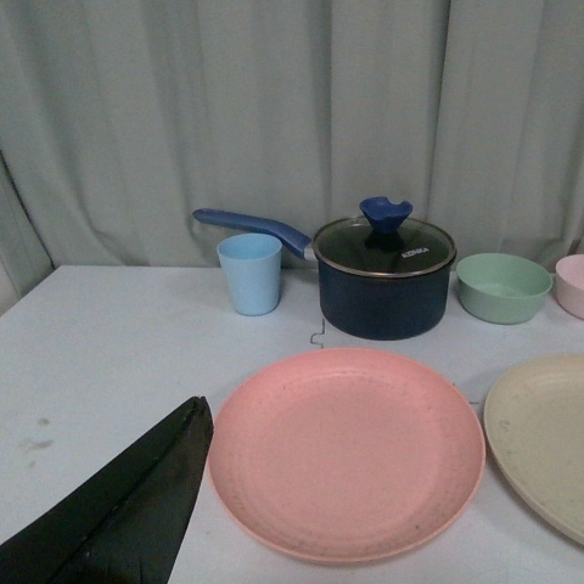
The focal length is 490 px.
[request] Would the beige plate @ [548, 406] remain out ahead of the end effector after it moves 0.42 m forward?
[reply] no
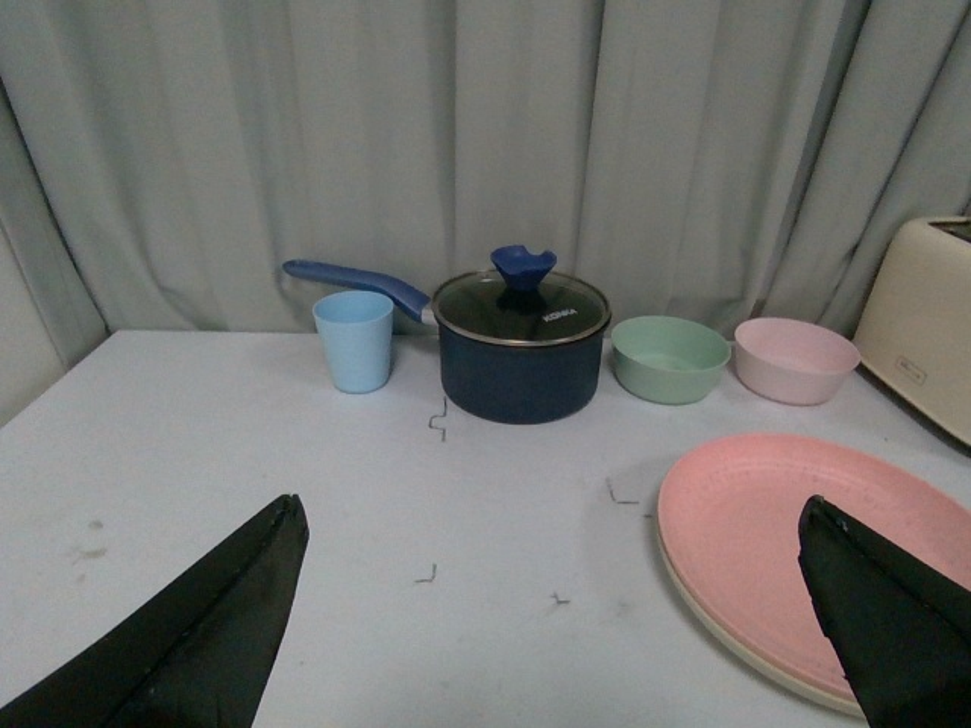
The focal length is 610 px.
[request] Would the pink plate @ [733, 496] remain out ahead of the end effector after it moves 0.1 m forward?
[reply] yes
